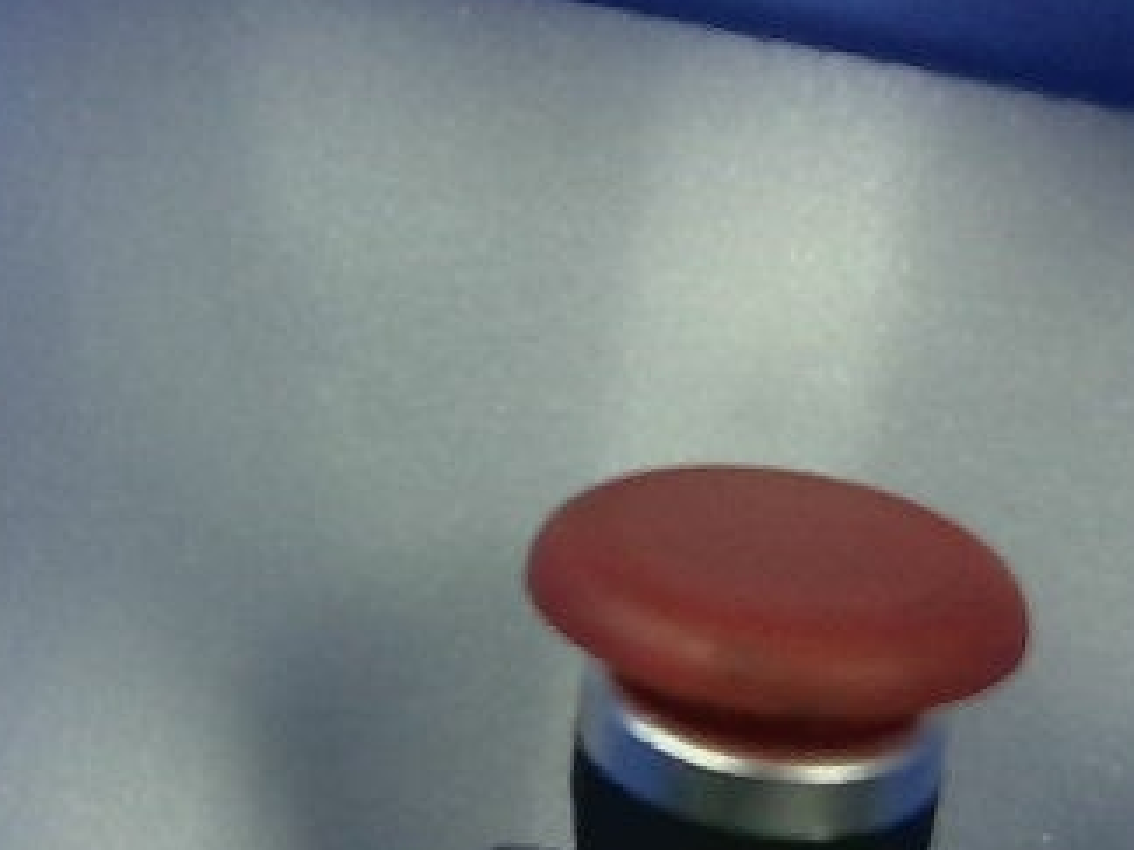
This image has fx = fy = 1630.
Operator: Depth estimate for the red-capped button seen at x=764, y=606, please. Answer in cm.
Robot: 13.0 cm
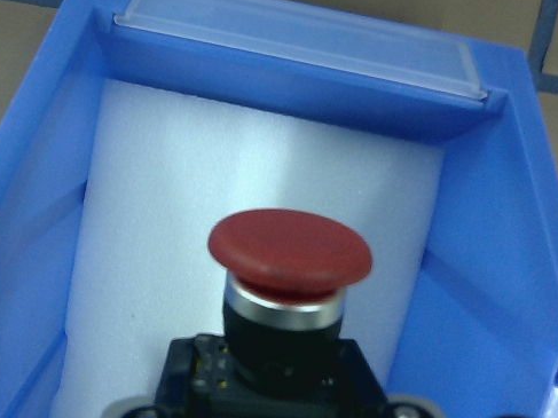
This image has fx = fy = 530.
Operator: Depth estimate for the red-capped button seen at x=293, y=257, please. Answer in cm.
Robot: 13.1 cm
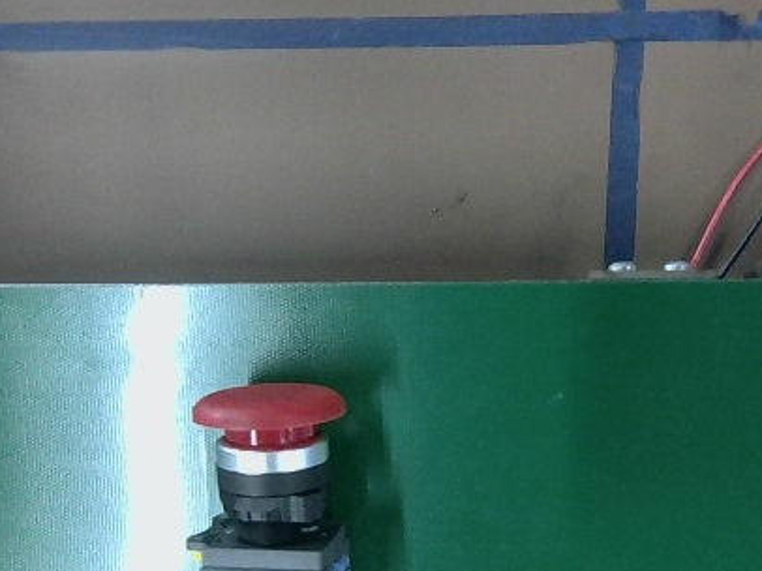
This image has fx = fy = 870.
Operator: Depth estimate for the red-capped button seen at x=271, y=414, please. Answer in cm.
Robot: 22.3 cm
